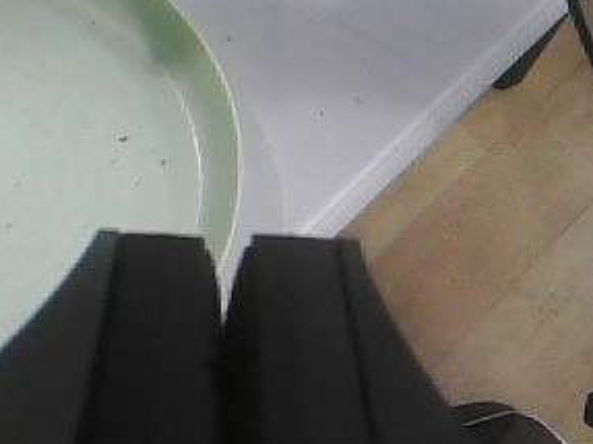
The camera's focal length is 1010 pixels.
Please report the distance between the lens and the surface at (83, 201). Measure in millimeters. approx. 348 mm
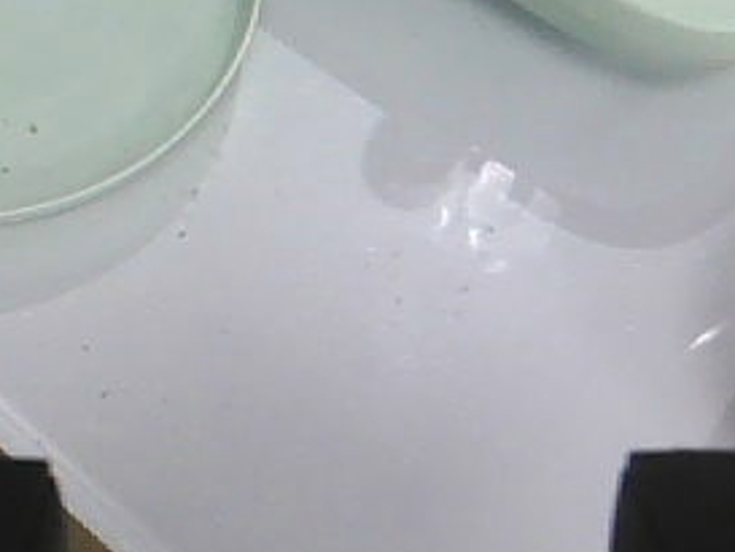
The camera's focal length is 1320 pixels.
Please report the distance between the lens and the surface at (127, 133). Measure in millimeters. approx. 407 mm
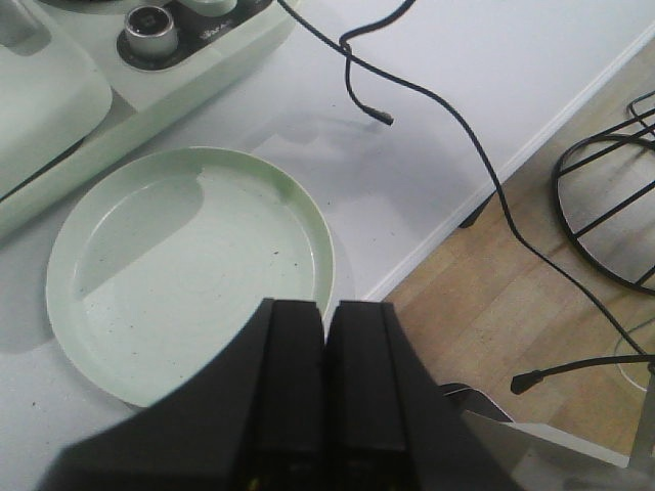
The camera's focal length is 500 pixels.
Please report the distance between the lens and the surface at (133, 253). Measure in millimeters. approx. 349 mm
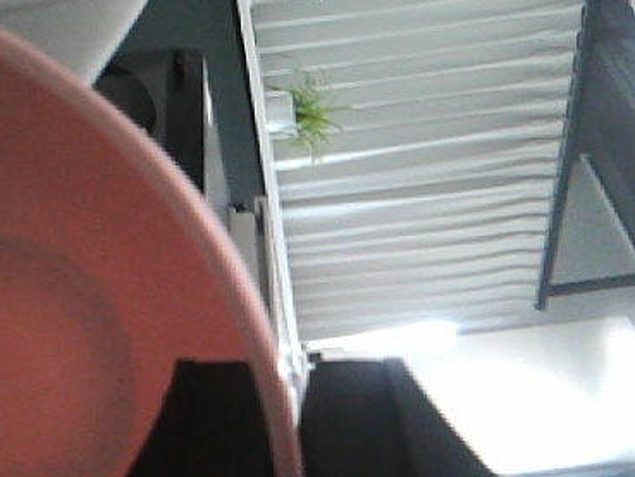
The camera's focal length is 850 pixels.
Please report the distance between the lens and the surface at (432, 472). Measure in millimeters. approx. 85 mm
